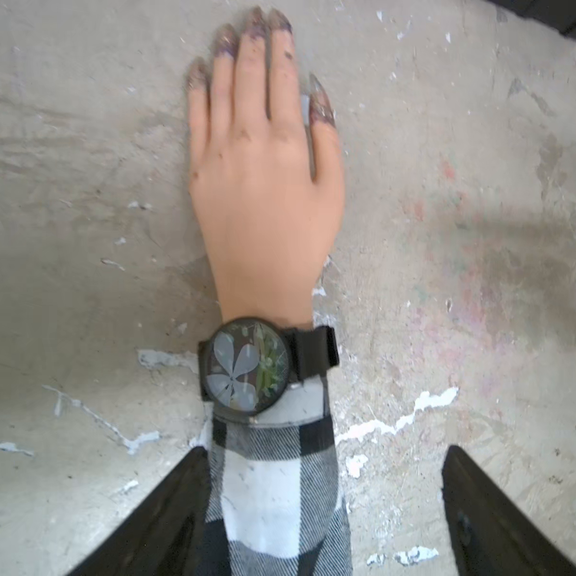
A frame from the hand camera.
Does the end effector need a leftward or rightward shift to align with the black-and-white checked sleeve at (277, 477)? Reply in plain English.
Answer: Left, I think.
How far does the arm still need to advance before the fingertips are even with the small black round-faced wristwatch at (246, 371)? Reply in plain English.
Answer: I'd say 1.9 inches.
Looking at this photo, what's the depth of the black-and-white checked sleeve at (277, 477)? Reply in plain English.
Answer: Roughly 5.8 inches.
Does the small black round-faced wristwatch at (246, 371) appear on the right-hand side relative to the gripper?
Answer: Nope
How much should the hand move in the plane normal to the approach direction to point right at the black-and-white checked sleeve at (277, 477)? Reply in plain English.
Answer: Move the gripper 0.9 inches to the left and 2.0 inches down.
